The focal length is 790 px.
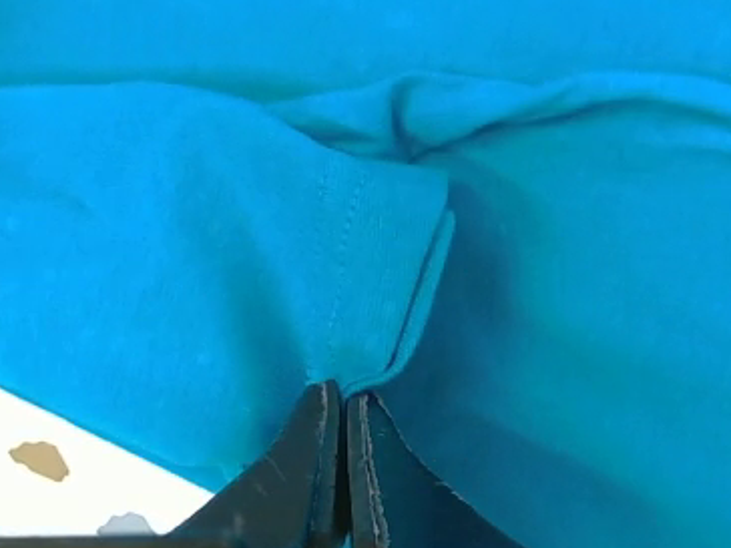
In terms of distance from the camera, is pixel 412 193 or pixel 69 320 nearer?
pixel 412 193

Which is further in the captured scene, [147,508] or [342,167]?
[147,508]

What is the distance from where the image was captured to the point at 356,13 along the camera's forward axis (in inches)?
6.67

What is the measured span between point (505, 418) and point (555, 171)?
0.172 ft

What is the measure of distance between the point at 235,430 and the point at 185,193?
0.170 ft

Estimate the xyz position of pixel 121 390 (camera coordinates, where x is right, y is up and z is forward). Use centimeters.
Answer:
(-5.5, -2.6, 17.5)

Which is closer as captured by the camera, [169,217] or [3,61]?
[169,217]

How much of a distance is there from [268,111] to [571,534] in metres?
0.110

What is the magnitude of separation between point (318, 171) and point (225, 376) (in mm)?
47

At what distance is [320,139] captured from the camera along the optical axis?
169mm

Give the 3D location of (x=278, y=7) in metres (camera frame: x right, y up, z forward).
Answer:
(-0.019, 0.058, 0.174)

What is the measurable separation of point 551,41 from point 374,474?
99mm

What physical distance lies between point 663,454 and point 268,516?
103mm

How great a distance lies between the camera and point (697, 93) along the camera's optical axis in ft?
0.483

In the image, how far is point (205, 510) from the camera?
0.088 m

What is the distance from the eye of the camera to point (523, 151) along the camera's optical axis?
0.527ft

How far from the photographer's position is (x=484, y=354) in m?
0.167

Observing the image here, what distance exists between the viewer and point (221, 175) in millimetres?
168

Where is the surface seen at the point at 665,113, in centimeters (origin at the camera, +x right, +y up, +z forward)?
(5.7, 3.0, 15.1)

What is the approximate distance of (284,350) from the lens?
16.1 centimetres

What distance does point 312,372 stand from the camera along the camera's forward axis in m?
0.157
